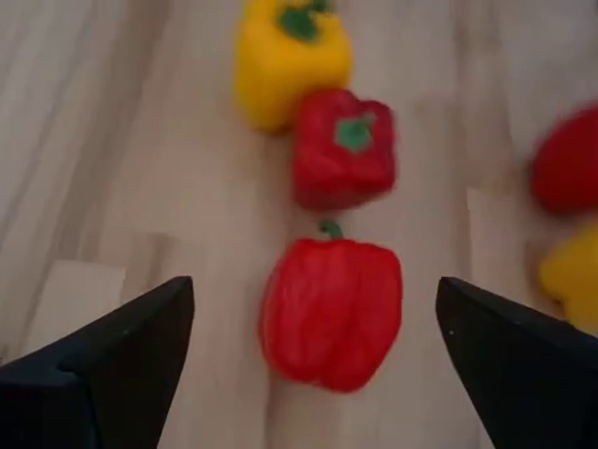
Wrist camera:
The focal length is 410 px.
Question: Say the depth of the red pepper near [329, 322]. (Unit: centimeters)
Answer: 18.8 cm

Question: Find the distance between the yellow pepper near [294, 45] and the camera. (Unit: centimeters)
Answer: 22.6 cm

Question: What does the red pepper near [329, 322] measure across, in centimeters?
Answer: 6.7 cm

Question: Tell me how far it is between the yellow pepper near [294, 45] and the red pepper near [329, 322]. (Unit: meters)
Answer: 0.152 m

